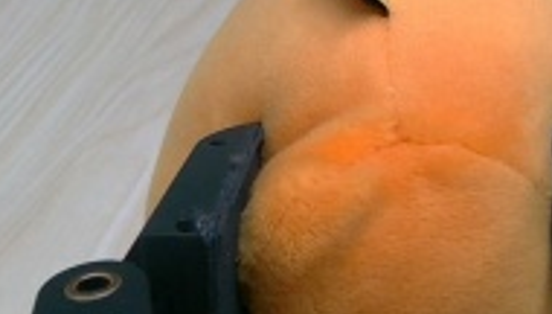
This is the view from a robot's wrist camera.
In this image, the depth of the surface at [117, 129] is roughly 25.2 centimetres.
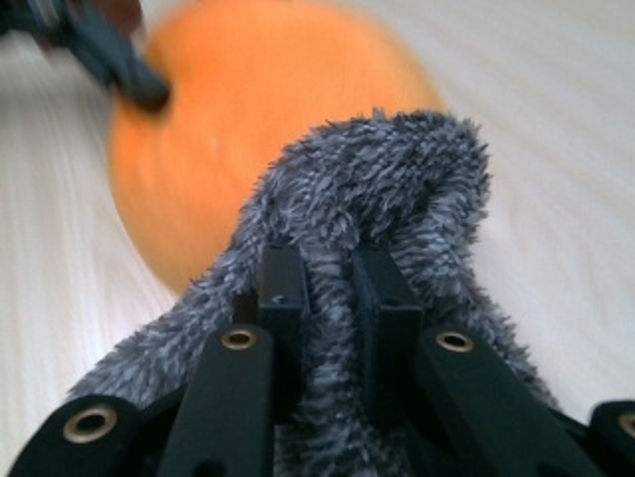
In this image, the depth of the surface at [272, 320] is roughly 6.9 centimetres.
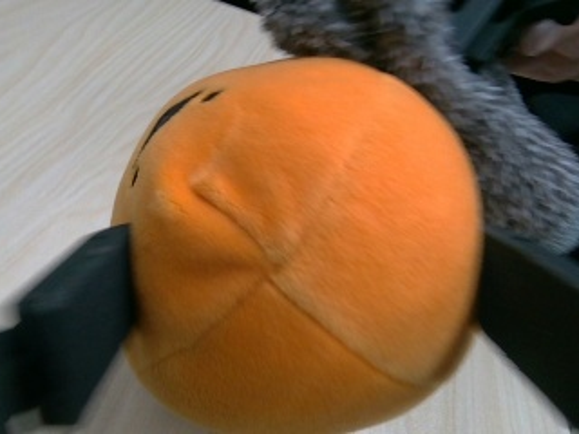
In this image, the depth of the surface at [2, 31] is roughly 28.2 centimetres.
